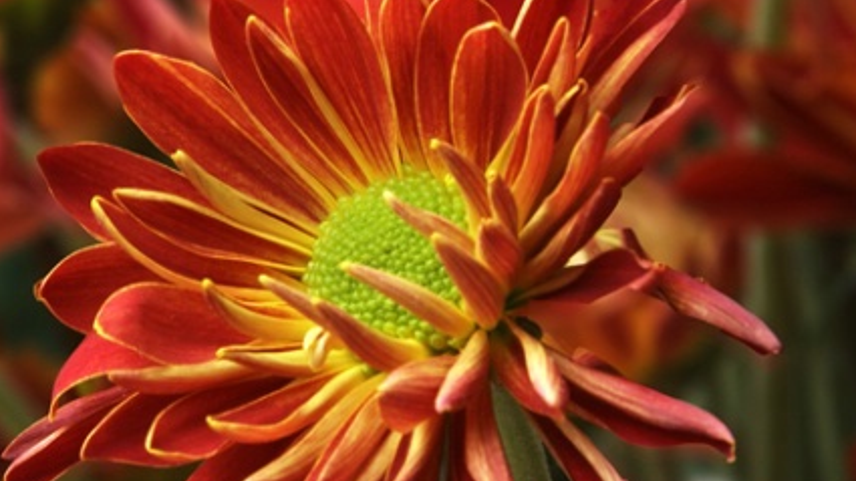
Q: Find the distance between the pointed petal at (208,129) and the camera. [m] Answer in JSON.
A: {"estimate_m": 0.227}
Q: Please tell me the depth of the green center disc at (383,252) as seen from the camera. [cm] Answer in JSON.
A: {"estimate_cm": 22.5}
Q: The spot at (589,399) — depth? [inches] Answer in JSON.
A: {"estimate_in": 8.2}
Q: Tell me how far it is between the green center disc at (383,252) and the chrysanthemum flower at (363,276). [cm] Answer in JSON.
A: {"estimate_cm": 1.3}
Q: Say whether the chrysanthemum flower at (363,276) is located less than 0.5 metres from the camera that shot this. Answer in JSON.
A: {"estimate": true}
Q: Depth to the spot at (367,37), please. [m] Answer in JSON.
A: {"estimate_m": 0.222}
